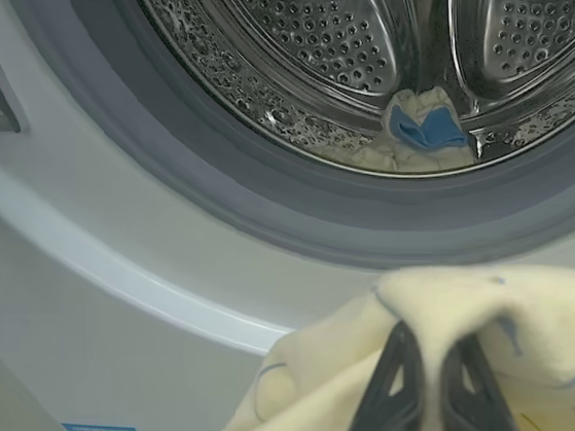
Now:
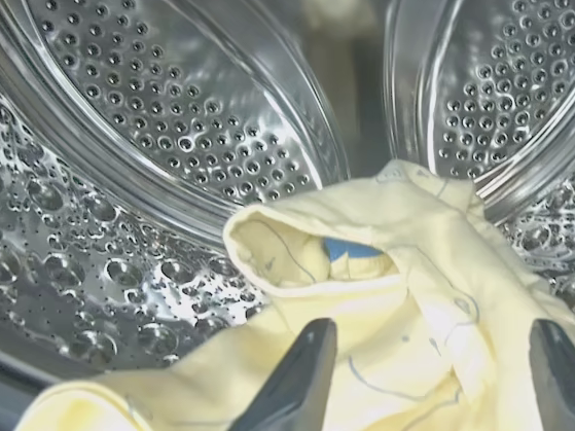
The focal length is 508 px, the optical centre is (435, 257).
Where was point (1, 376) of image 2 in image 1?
[194, 79]
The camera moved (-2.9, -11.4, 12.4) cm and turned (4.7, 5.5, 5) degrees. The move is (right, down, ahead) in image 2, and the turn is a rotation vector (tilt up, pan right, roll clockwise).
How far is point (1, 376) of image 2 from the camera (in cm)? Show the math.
Match in image 1: (194, 79)
Lens distortion: too large to triangulate
Depth by eye ~ 17.9 cm
